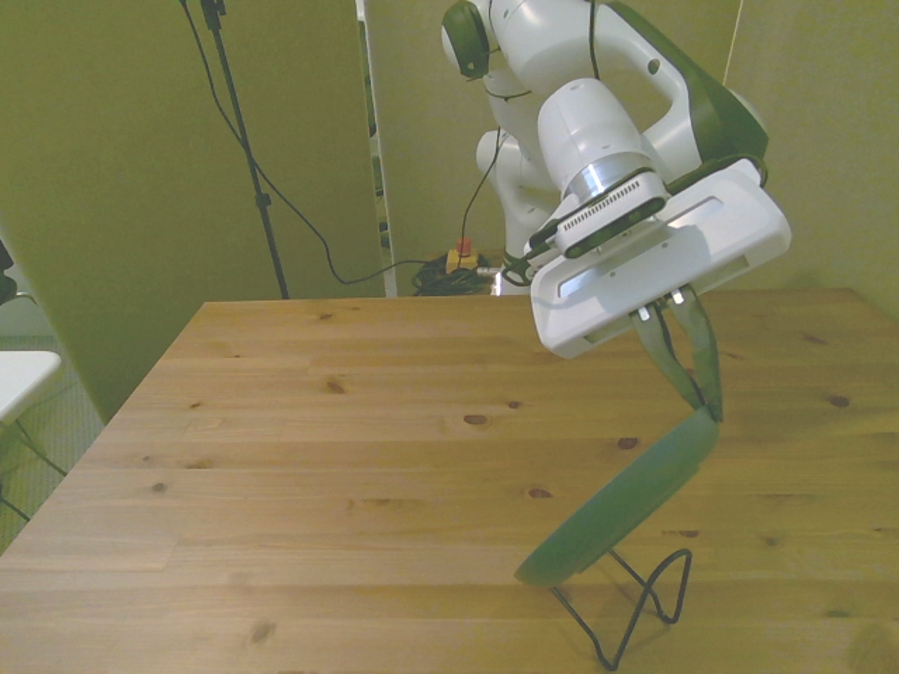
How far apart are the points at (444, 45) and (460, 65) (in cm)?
3.4
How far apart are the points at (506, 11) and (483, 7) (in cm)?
4.5
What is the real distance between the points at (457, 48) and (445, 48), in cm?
3.1
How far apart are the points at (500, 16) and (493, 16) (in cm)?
1.0
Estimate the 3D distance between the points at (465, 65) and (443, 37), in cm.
4.9
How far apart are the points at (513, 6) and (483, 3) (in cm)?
5.5
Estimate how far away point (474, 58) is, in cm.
76.7
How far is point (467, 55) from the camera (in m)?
0.765
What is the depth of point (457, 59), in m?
0.780
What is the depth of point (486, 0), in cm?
65.1
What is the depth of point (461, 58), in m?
0.773
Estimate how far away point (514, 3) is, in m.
0.619
